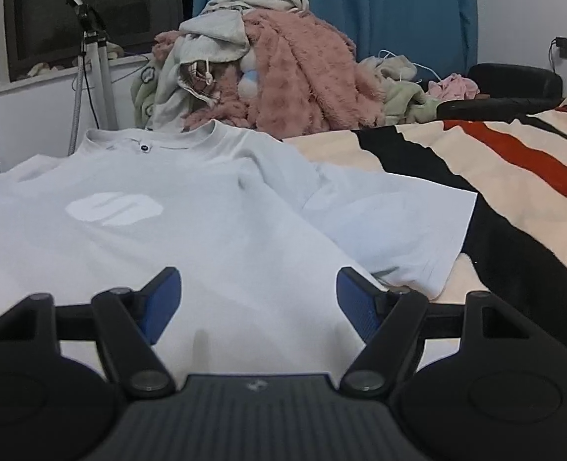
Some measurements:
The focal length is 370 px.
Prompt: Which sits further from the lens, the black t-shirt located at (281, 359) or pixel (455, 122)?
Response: I can't answer that: there isn't a black t-shirt in the photo.

